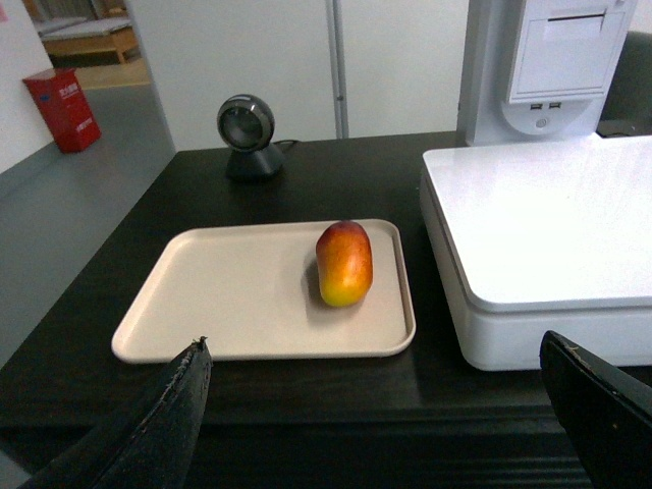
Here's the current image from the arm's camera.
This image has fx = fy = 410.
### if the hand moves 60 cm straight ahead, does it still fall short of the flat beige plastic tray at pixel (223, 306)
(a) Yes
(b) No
(b) No

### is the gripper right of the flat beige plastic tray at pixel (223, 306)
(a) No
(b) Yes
(b) Yes

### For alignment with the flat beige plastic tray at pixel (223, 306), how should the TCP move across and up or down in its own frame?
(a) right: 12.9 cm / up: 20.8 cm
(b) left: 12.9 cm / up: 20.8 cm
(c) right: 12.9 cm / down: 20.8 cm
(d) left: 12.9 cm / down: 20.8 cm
(d) left: 12.9 cm / down: 20.8 cm

